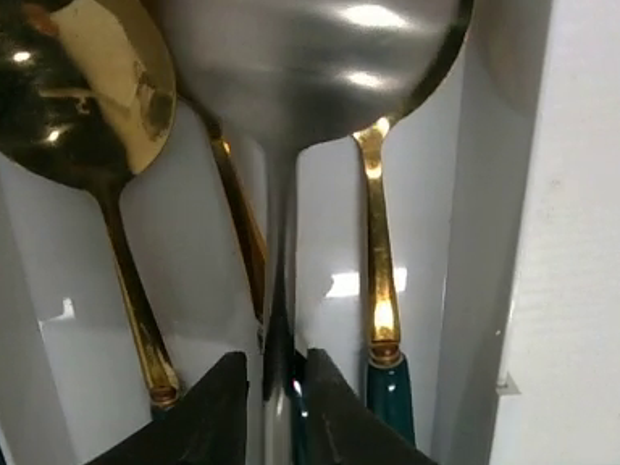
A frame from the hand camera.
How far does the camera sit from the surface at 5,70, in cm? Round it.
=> 11 centimeters.
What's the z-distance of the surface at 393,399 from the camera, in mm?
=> 159 millimeters.
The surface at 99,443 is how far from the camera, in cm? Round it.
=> 16 centimeters.
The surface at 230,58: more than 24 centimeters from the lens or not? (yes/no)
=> No.
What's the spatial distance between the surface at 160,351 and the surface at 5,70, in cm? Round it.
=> 7 centimeters.
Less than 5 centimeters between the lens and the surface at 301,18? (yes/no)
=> No.
